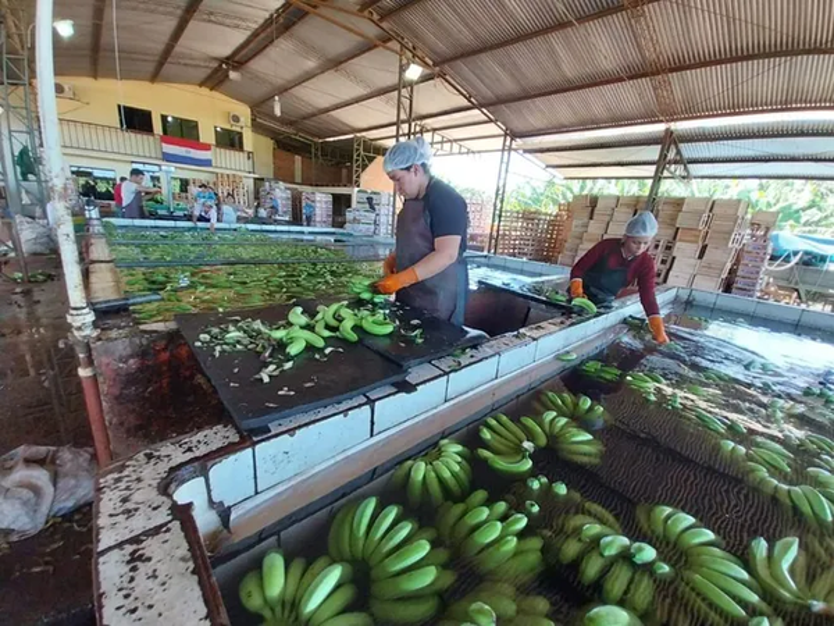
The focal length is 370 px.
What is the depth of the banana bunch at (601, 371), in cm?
302.3
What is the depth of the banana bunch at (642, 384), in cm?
287.9
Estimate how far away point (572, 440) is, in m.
1.978
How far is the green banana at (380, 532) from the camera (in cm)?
135.0
